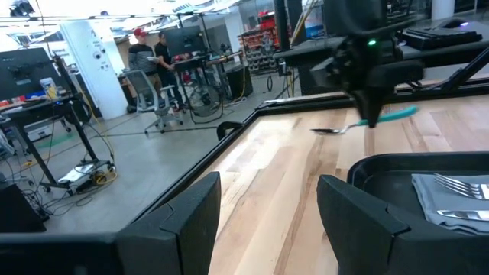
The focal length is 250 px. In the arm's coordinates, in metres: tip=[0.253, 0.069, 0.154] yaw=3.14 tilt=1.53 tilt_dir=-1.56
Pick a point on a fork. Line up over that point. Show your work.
Fork: pixel (476, 191)
Going straight down, the gripper lands: below the image
Gap right in the image: about 0.233 m
Gap up in the image: about 0.158 m
Image right, in the arm's axes = (cos(yaw), sin(yaw)) = (cos(3.14), sin(3.14)) = (-1.000, 0.002)
Image up, in the arm's axes = (-sin(yaw), cos(yaw)) = (-0.002, -1.000)
Move = gap right * image right + gap up * image up = 0.233 * (-1.000, 0.002) + 0.158 * (-0.002, -1.000) = (-0.233, -0.158) m
Target = tip + move = (0.253, 0.069) + (-0.233, -0.158) = (0.020, -0.089) m
Distance to move = sqrt((-0.233)^2 + (-0.158)^2) = 0.282 m
Lined up already (within 0.02 m)? 0.282 >= 0.02, so no
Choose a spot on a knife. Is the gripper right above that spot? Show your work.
Knife: pixel (474, 215)
Going straight down, the gripper lands: below the image
Gap right in the image: about 0.205 m
Gap up in the image: about 0.125 m
Image right, in the arm's axes = (cos(yaw), sin(yaw)) = (cos(3.14), sin(3.14)) = (-1.000, 0.002)
Image up, in the arm's axes = (-sin(yaw), cos(yaw)) = (-0.002, -1.000)
Move = gap right * image right + gap up * image up = 0.205 * (-1.000, 0.002) + 0.125 * (-0.002, -1.000) = (-0.205, -0.125) m
Target = tip + move = (0.253, 0.069) + (-0.205, -0.125) = (0.048, -0.056) m
Distance to move = sqrt((-0.205)^2 + (-0.125)^2) = 0.240 m
Lined up (within 0.02 m)? 0.240 >= 0.02, so no
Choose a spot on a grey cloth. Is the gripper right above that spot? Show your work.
Grey cloth: pixel (438, 198)
Going straight down, the gripper lands: below the image
Gap right in the image: about 0.189 m
Gap up in the image: about 0.157 m
Image right, in the arm's axes = (cos(yaw), sin(yaw)) = (cos(3.14), sin(3.14)) = (-1.000, 0.002)
Image up, in the arm's axes = (-sin(yaw), cos(yaw)) = (-0.002, -1.000)
Move = gap right * image right + gap up * image up = 0.189 * (-1.000, 0.002) + 0.157 * (-0.002, -1.000) = (-0.189, -0.157) m
Target = tip + move = (0.253, 0.069) + (-0.189, -0.157) = (0.064, -0.088) m
Distance to move = sqrt((-0.189)^2 + (-0.157)^2) = 0.246 m
Lined up (within 0.02 m)? 0.246 >= 0.02, so no
